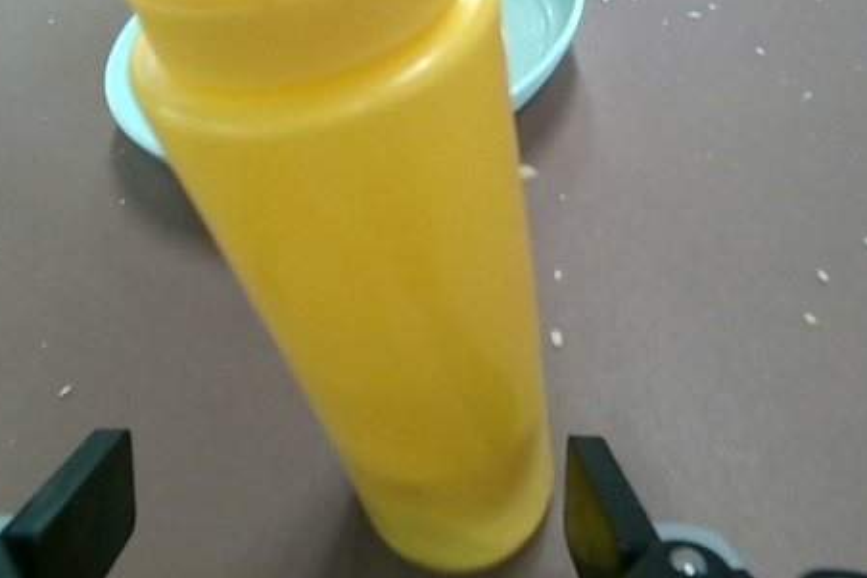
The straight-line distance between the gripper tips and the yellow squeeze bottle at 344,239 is 0.090 m.
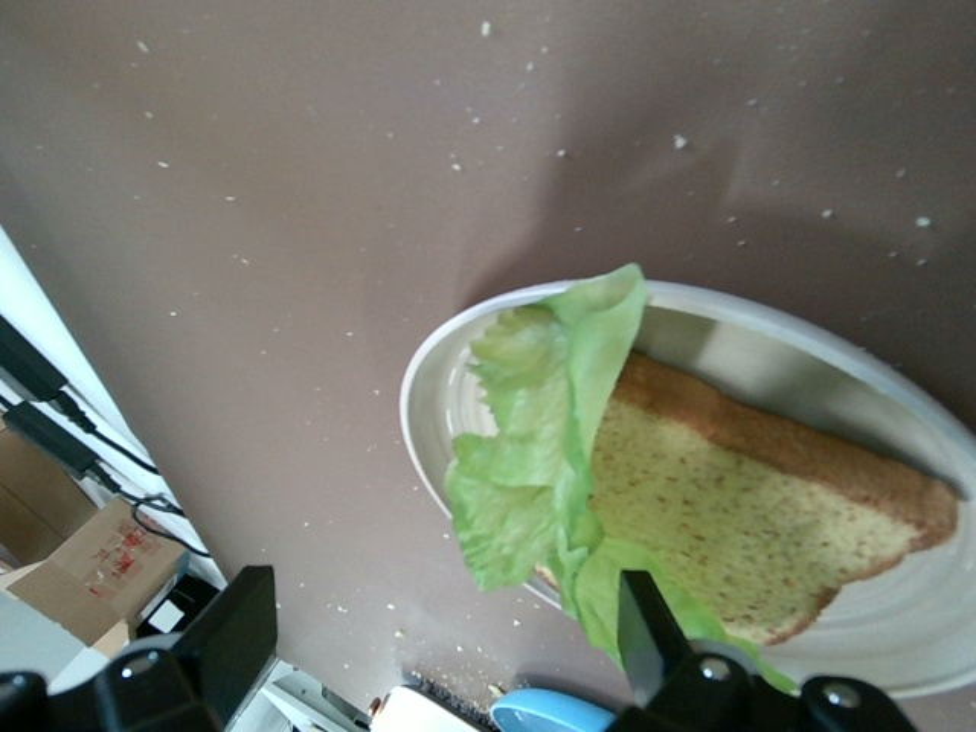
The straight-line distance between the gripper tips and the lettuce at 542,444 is 0.047 m.
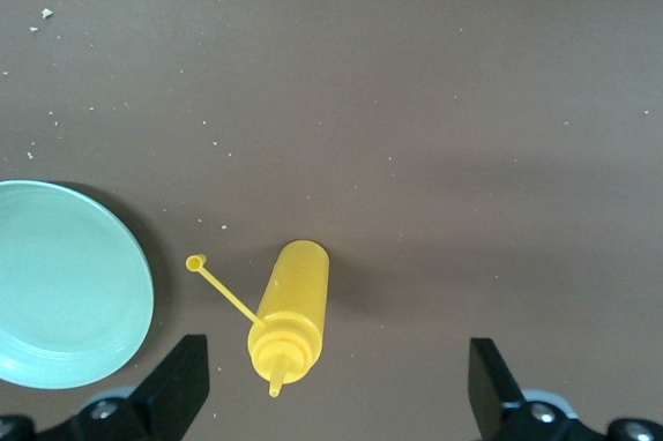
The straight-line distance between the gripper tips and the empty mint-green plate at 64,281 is 0.372 m.
